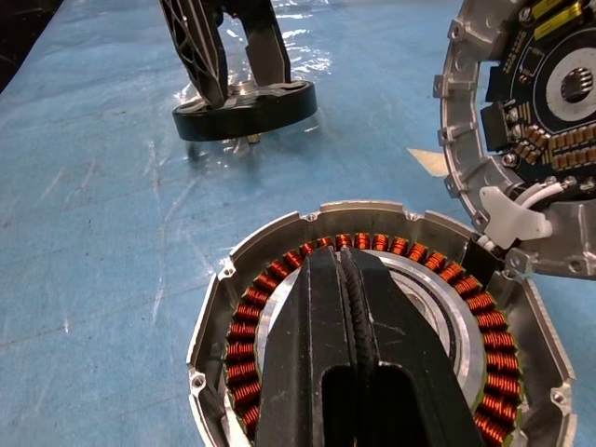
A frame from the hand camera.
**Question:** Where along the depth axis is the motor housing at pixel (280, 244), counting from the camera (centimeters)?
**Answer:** approx. 13.1 cm

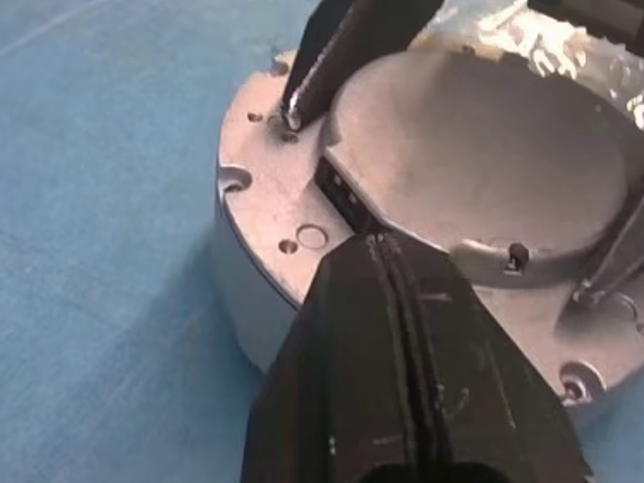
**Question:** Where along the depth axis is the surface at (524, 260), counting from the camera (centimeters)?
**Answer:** approx. 10.4 cm

